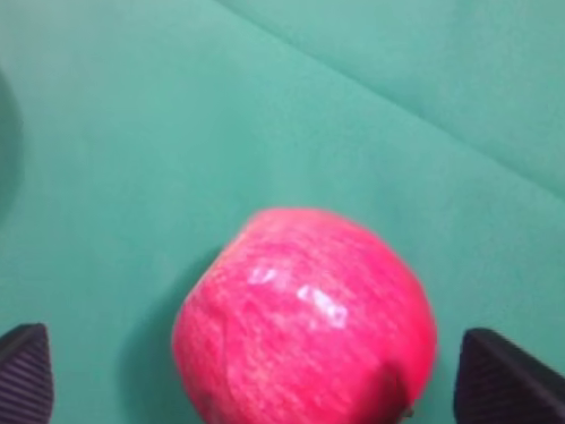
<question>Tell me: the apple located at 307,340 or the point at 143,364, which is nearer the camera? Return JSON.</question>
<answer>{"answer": "apple located at 307,340"}</answer>
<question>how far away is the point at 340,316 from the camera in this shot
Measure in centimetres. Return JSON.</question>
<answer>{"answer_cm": 14.7}</answer>
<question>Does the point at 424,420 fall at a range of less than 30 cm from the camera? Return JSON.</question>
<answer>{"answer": true}</answer>
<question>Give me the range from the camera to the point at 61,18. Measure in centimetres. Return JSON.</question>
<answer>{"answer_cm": 22.9}</answer>
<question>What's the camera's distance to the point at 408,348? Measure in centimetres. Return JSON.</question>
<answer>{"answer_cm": 15.3}</answer>
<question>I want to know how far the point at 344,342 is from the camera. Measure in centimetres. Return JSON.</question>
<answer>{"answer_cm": 14.5}</answer>
